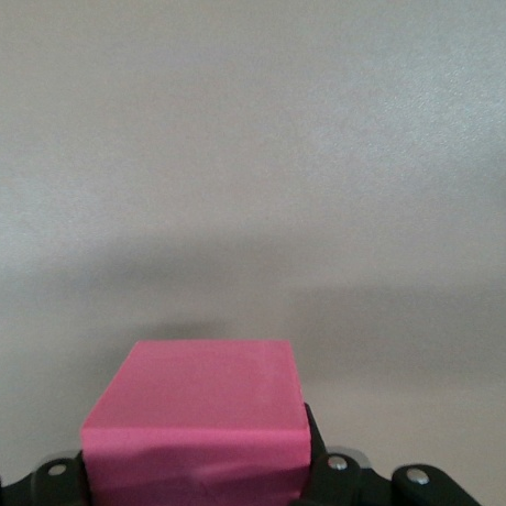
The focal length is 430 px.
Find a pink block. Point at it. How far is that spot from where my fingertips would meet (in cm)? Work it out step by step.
Where the fingertips would meet: at (211, 420), depth ≈ 16.4 cm
Pink block: at (196, 435), depth ≈ 10.7 cm
Ahead = object depth - fingertip depth = 10.7 - 16.4 = -5.7 cm
Right of the fingertips ≈ 0.0 cm
Down from the fingertips ≈ -1.7 cm
Total distance = √(ahead² + right² + down²) = √((-5.7)² + 0.0² + (-1.7)²) = 5.9 cm
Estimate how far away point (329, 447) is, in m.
0.273
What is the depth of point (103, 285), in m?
0.271
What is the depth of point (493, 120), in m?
0.229
